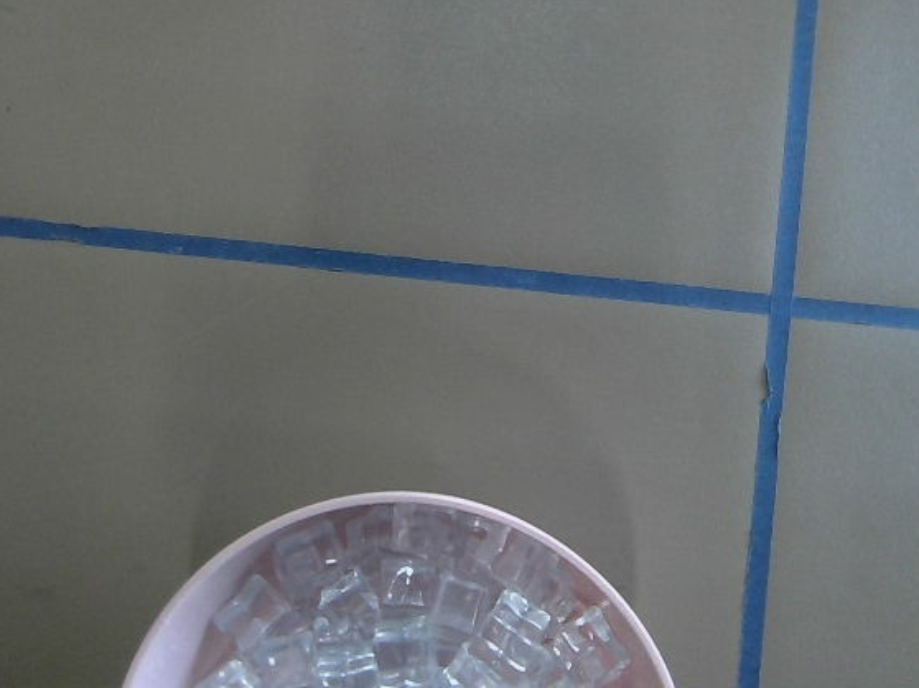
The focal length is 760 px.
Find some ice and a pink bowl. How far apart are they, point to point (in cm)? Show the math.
Ice: at (257, 606), depth ≈ 30.7 cm
Pink bowl: at (180, 642), depth ≈ 28.5 cm
Difference across the image ≈ 2.4 cm
Depth difference = 30.7 - 28.5 = 2.2 cm
Distance = √(difference across the image² + depth difference²) = √(2.4² + 2.2²) = 3.3 cm
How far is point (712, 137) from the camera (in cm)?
36.8
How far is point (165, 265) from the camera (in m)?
0.368
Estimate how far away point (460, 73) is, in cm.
37.2
